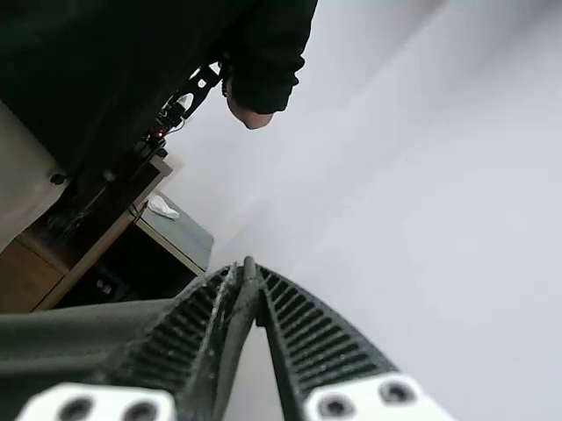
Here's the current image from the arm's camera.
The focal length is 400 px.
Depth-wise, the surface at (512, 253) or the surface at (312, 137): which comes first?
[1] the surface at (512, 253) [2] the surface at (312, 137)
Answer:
1
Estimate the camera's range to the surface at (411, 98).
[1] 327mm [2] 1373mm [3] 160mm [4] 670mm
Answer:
2
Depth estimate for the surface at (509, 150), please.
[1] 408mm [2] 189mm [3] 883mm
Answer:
3
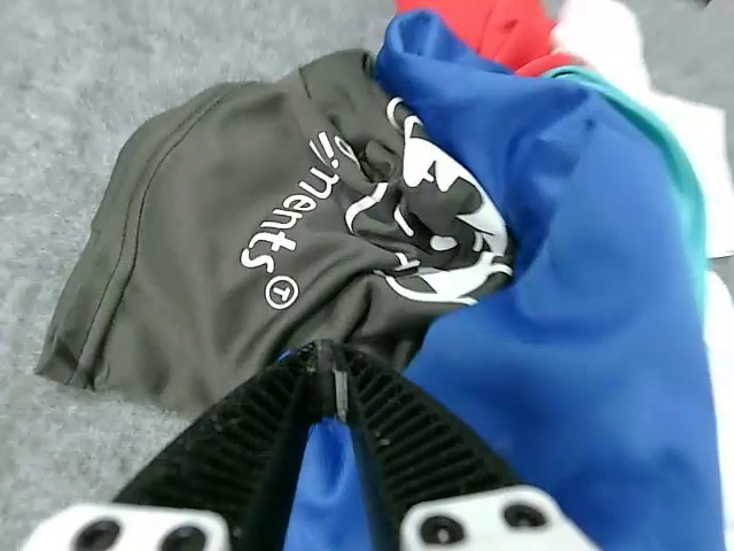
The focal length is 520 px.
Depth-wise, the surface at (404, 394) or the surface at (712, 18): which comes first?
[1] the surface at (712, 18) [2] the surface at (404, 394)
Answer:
2
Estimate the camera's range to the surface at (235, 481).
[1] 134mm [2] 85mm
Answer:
2
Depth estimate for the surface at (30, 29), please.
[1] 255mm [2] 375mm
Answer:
1
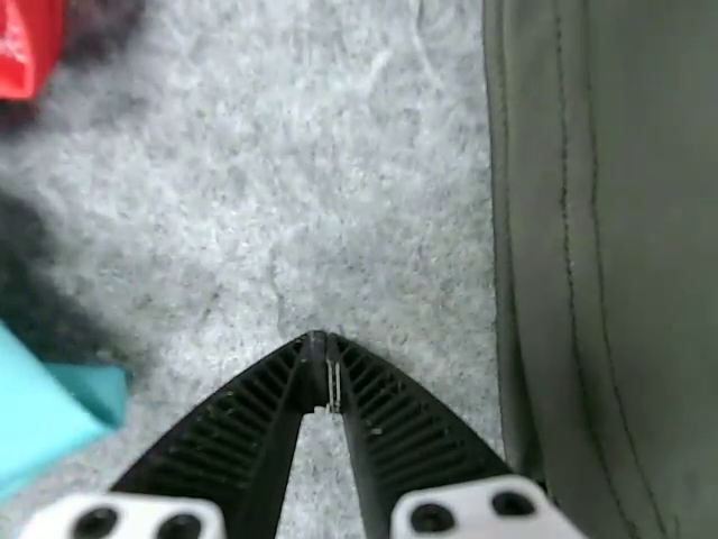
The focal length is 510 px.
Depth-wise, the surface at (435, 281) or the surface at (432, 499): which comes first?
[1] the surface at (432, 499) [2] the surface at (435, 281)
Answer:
1
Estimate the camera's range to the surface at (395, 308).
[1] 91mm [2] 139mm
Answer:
2
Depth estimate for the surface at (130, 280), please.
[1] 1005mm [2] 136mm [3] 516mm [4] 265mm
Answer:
2
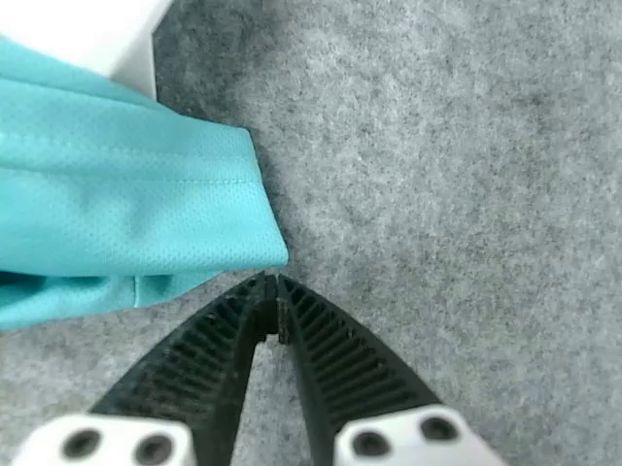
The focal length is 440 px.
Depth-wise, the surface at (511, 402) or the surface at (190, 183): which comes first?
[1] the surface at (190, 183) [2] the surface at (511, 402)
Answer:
1
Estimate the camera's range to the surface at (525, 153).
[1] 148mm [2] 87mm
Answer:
1
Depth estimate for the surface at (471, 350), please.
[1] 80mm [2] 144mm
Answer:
2
